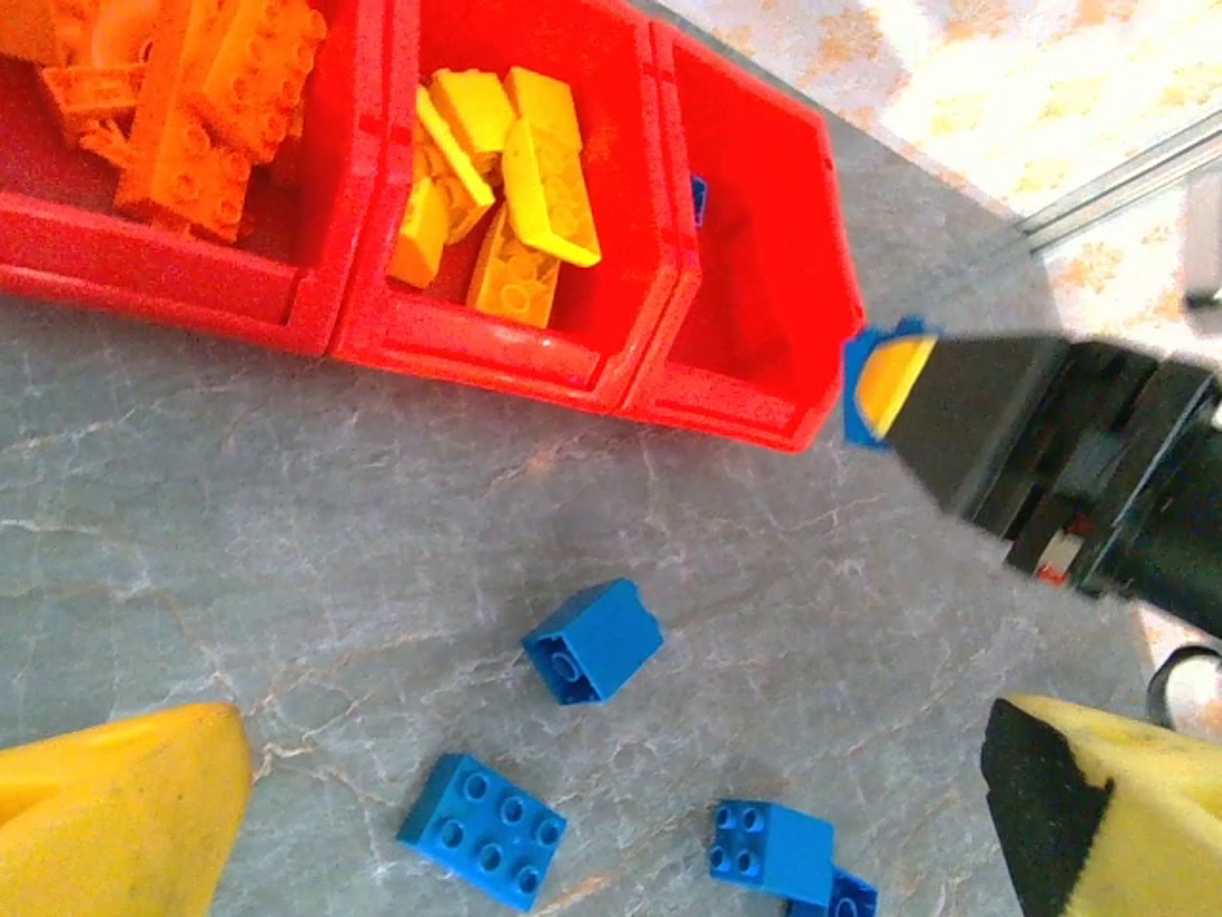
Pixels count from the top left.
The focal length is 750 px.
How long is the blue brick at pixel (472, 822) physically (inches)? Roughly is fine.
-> 2 inches
